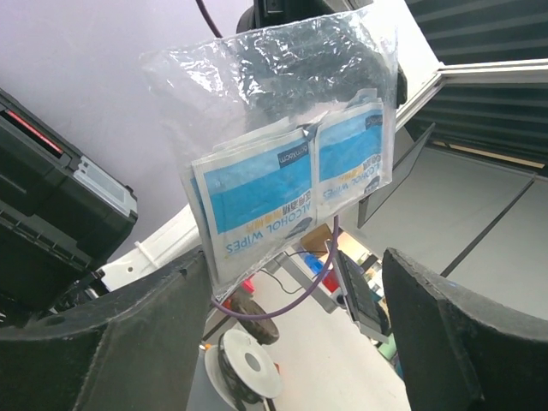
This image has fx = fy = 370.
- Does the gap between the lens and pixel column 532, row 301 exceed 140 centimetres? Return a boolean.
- true
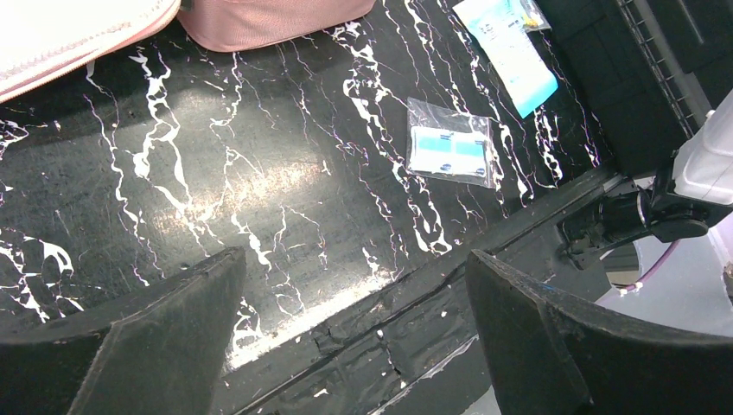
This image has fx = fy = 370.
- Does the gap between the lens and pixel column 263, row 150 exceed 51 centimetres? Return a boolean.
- false
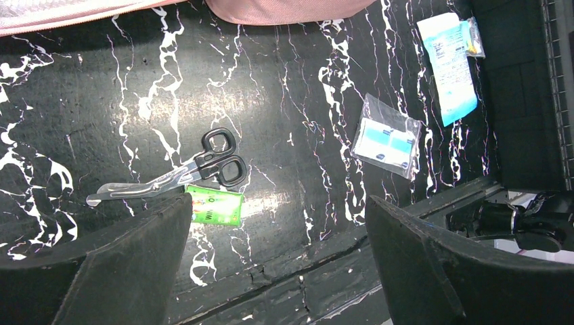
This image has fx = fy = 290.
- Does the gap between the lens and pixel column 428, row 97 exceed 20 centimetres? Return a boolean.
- true
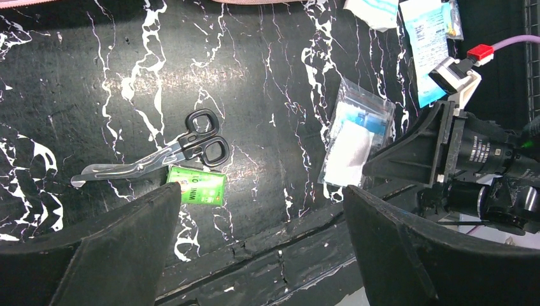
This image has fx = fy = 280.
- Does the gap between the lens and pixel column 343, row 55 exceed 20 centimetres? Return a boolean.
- true
